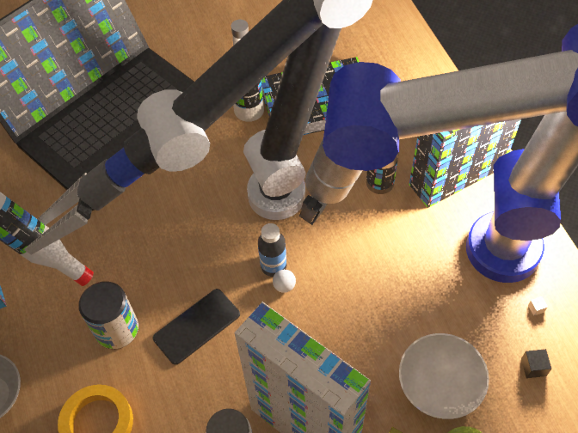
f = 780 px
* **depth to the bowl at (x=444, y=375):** 1.26m
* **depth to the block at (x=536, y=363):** 1.23m
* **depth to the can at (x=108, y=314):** 1.22m
